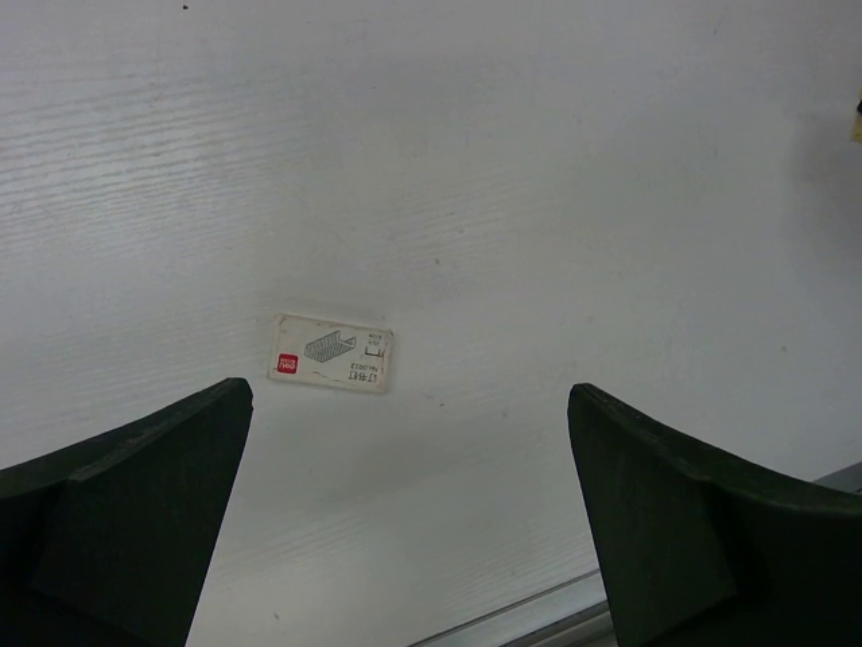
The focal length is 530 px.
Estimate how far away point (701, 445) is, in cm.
9.8
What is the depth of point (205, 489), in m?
0.121
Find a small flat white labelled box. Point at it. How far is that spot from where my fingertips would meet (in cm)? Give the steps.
Where the fingertips would meet: pixel (406, 391), depth ≈ 14.9 cm
Small flat white labelled box: pixel (330, 353), depth ≈ 24.0 cm
Forward = object depth - fingertip depth = 24.0 - 14.9 = 9.1 cm
Right of the fingertips ≈ -3.8 cm
Down from the fingertips ≈ -0.7 cm
Total distance = √(forward² + right² + down²) = √(9.1² + (-3.8)² + (-0.7)²) = 9.9 cm
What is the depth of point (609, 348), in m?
0.294
